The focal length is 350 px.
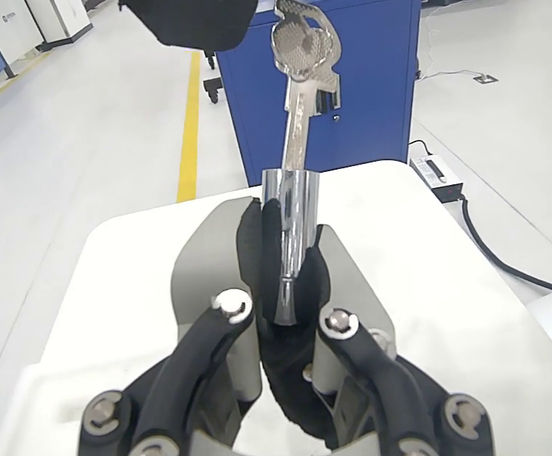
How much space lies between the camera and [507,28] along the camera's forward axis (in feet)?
9.920

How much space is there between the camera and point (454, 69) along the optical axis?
2.512m

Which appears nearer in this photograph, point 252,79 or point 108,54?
point 252,79

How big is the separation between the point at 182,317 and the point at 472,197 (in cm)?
162.8

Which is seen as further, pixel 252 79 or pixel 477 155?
pixel 477 155

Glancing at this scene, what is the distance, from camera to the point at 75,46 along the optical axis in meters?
5.320

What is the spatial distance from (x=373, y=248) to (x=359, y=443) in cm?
45.3

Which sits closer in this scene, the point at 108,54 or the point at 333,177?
the point at 333,177

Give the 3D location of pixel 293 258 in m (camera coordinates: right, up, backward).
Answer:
(0.006, -0.010, -0.108)

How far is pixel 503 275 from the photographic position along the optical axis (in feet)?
3.723

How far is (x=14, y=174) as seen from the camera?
230.0 cm

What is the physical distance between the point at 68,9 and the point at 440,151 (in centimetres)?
630.6

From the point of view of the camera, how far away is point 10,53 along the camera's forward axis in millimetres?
4499

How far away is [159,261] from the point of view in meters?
0.553

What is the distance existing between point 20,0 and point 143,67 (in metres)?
3.027

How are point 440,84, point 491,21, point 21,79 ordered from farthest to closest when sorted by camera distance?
point 21,79 > point 491,21 > point 440,84

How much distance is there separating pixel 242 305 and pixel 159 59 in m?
4.330

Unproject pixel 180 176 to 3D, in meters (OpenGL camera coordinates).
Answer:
(-0.522, 0.279, -1.917)

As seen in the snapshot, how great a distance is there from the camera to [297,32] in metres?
0.118

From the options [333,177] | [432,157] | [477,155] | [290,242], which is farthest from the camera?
[477,155]

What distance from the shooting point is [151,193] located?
1.841 m

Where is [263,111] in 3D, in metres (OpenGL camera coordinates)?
(-0.038, 0.372, -1.122)

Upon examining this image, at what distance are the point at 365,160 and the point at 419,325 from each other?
98.6 cm
